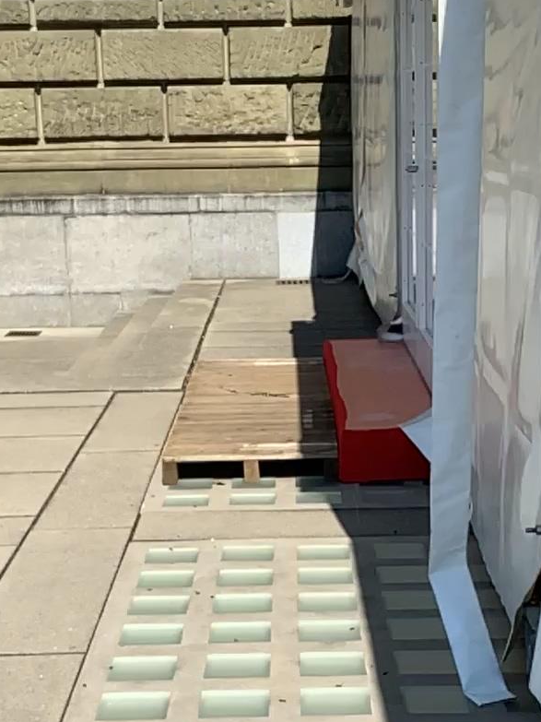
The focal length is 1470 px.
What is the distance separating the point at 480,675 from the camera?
159 inches

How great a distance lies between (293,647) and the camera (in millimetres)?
4363

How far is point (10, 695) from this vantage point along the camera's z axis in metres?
4.01

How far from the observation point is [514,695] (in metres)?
3.89
